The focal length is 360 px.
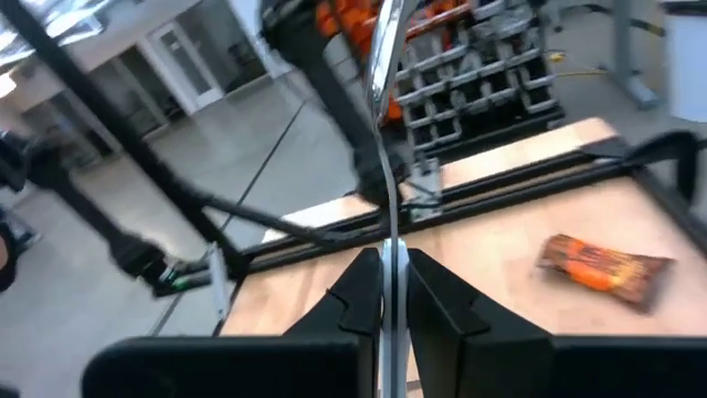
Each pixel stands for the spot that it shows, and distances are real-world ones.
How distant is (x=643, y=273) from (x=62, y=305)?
4182mm

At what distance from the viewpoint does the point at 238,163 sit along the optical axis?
4.090 meters

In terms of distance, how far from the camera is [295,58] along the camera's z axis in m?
0.500

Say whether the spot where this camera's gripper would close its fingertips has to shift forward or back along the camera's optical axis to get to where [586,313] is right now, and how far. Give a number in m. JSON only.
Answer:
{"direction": "forward", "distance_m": 0.292}

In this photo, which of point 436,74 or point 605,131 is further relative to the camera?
point 436,74

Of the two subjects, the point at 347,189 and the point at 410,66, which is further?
the point at 347,189

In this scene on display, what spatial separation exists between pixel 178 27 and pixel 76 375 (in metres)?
4.549

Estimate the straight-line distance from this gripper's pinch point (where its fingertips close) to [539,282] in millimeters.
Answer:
424

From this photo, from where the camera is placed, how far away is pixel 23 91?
4656 millimetres

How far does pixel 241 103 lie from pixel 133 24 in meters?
1.721

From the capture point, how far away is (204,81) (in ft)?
17.718

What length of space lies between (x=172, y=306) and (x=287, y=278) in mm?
2159

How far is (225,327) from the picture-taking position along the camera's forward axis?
66.9cm

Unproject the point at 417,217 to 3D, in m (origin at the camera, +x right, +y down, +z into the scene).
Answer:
(0.109, 0.028, 0.636)

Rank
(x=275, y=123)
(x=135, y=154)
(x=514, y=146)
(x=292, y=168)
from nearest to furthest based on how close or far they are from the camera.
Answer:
(x=135, y=154)
(x=514, y=146)
(x=292, y=168)
(x=275, y=123)

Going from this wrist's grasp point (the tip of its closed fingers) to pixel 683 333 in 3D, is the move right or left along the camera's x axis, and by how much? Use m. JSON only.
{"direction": "right", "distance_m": 0.311}

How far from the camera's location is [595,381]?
35 mm

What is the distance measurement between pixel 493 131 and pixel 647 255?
5.679 feet

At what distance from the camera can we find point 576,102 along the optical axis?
2152 mm

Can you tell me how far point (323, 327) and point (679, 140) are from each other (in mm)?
632

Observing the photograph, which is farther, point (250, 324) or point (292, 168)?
point (292, 168)

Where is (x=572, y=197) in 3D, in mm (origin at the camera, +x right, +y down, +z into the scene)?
(332, -6, 541)

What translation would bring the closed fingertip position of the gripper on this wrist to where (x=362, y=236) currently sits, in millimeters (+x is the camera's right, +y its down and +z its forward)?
(3, 46, 559)

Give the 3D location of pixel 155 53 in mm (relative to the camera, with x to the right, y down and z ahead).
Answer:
(-2877, -2119, 5077)

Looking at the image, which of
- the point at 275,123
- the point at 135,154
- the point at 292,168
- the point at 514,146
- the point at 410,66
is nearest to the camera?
the point at 135,154

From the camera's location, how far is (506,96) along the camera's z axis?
2017 mm

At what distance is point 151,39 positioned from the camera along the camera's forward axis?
4.990 meters
